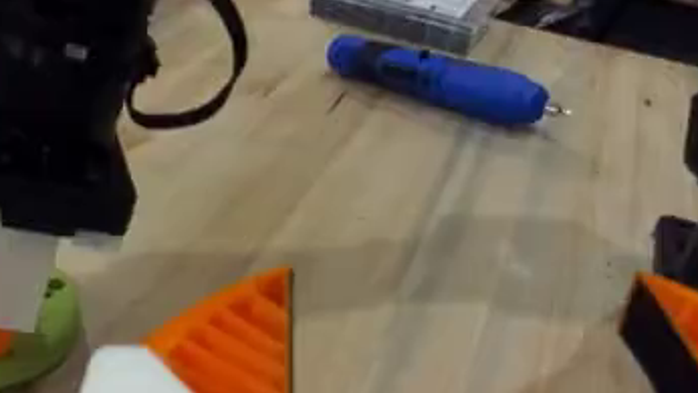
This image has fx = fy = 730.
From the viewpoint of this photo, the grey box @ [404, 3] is 830 millimetres away.
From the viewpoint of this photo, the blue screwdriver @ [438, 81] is 681 millimetres away.
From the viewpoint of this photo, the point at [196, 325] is 164 millimetres away.
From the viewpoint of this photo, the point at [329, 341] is 408 millimetres away.
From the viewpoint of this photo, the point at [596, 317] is 465 millimetres away.
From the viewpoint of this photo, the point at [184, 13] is 809 millimetres away.
